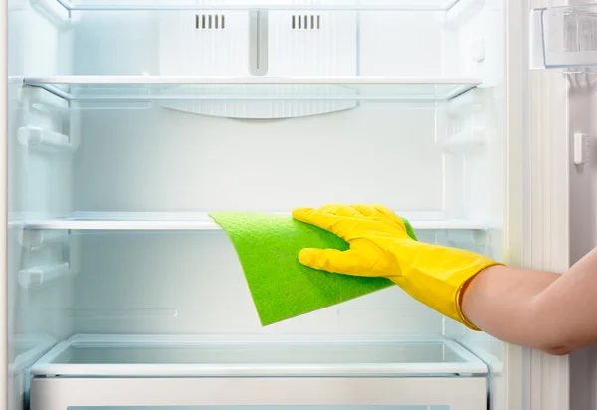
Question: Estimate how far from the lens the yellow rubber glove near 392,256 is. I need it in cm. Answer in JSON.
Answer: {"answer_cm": 101.8}

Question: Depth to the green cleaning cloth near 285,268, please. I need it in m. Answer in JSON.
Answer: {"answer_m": 1.026}

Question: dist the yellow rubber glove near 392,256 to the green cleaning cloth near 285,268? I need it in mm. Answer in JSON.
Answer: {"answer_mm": 112}

